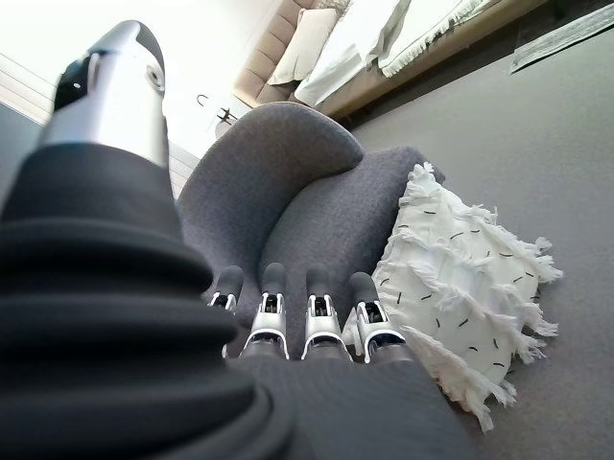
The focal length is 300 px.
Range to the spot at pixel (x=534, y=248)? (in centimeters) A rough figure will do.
71 centimeters or so.
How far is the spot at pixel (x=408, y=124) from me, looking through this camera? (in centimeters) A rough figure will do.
Estimated at 154 centimeters.
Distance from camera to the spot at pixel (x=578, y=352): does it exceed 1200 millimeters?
No
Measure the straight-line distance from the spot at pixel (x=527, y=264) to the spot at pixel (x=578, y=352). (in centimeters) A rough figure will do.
Approximately 18 centimeters.
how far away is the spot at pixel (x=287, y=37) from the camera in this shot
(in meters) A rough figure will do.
Around 2.52 meters.
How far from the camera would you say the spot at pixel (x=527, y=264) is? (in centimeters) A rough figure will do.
Roughly 64 centimeters.
